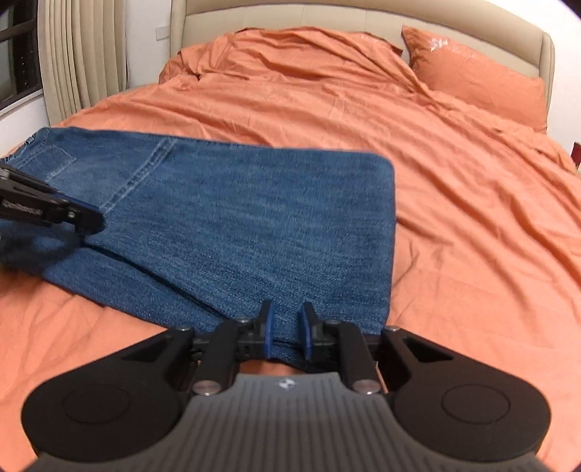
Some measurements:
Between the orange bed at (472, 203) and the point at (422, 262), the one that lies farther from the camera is the orange bed at (472, 203).
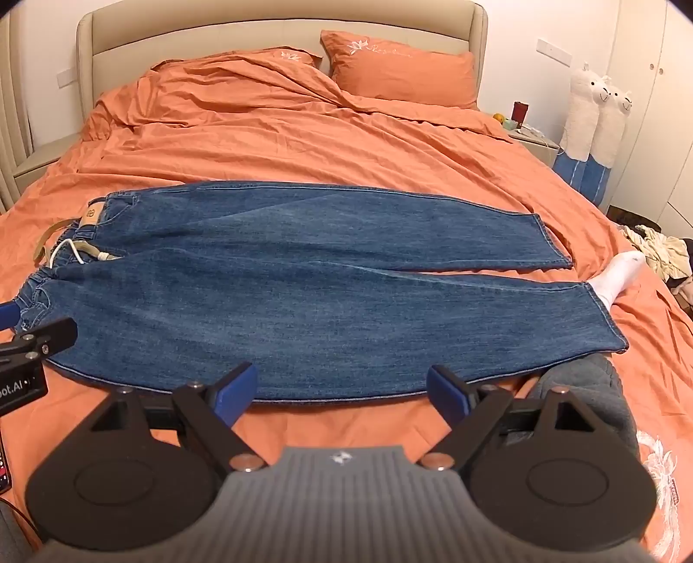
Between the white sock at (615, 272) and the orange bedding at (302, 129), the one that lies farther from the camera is the orange bedding.
